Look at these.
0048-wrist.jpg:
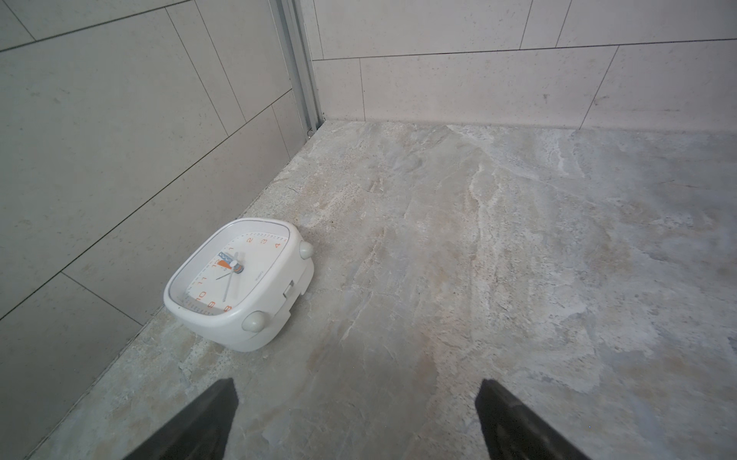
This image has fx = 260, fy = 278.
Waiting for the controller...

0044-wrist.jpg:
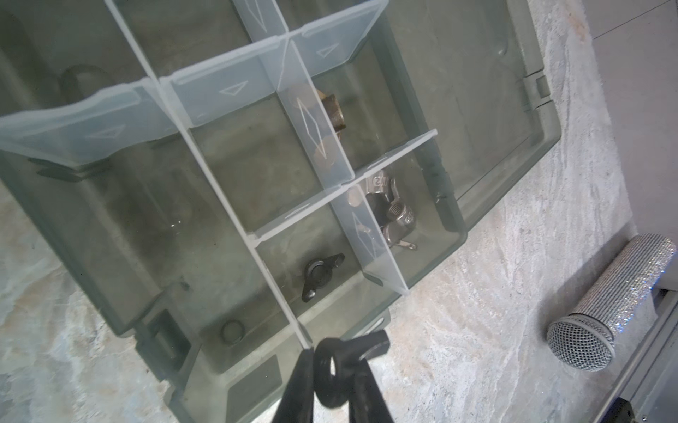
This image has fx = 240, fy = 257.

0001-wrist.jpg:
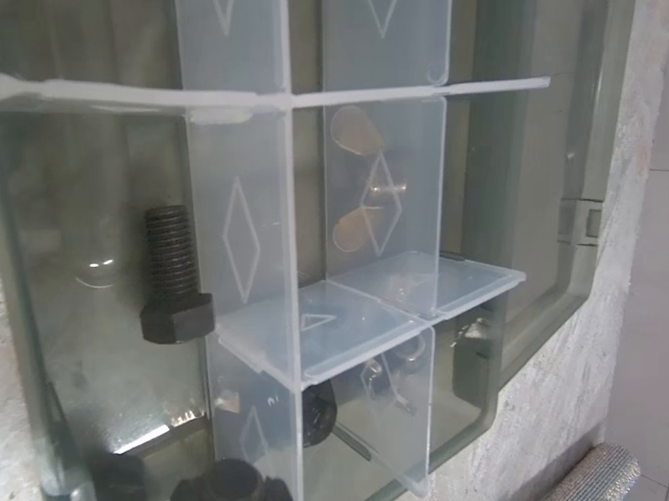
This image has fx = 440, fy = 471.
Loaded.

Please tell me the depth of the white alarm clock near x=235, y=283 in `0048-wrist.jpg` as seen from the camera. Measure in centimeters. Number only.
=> 18.4
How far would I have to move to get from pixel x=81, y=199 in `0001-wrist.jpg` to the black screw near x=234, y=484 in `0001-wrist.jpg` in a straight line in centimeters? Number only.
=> 9.0
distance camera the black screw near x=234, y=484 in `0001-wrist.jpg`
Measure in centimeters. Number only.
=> 8.7
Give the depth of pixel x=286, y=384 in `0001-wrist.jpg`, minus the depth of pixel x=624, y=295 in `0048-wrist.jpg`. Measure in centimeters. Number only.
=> -5.2
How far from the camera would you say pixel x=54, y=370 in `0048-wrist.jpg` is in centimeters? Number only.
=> 21.0
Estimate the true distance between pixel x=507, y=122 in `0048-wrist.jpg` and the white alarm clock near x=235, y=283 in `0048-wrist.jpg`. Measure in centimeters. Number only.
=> 40.6
